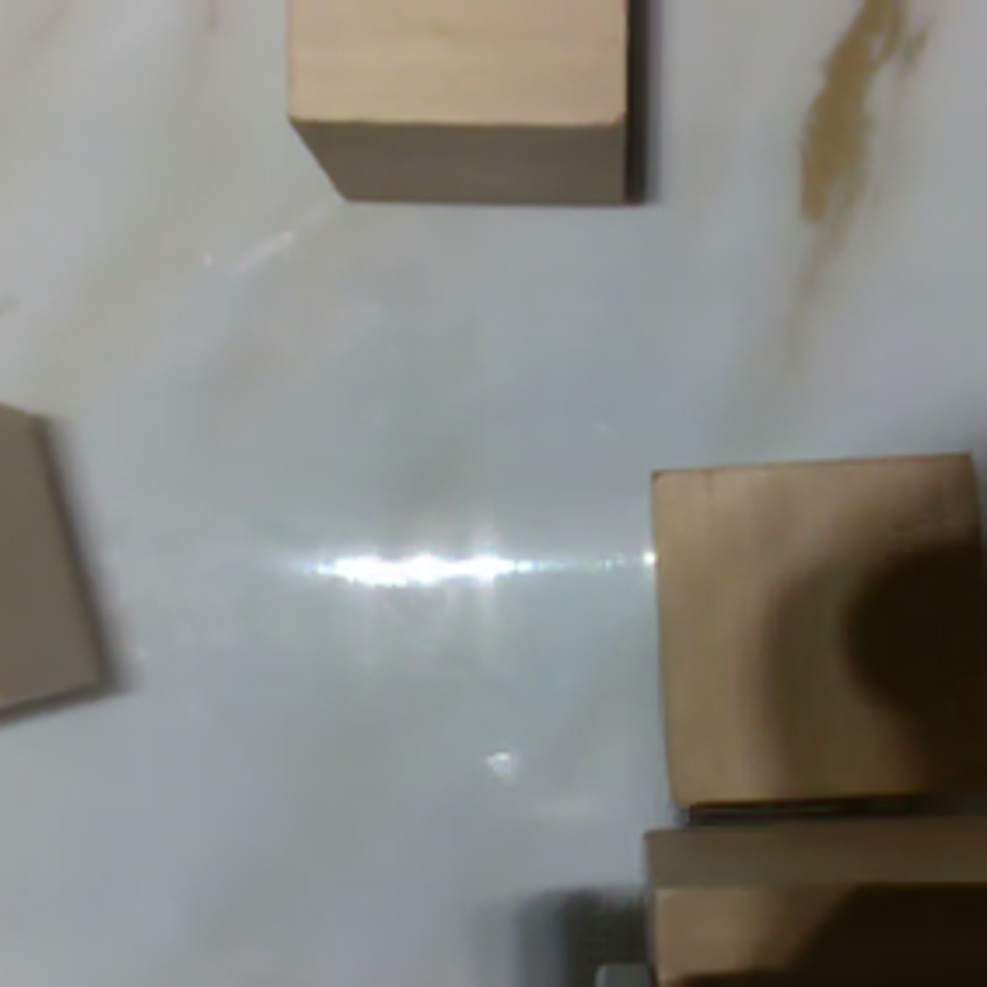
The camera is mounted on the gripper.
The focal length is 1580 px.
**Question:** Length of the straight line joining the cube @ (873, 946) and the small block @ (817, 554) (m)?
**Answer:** 0.075 m

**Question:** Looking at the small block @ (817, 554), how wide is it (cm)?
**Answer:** 4.7 cm

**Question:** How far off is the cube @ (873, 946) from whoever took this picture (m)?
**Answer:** 0.174 m

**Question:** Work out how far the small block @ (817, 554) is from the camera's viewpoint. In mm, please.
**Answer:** 233 mm

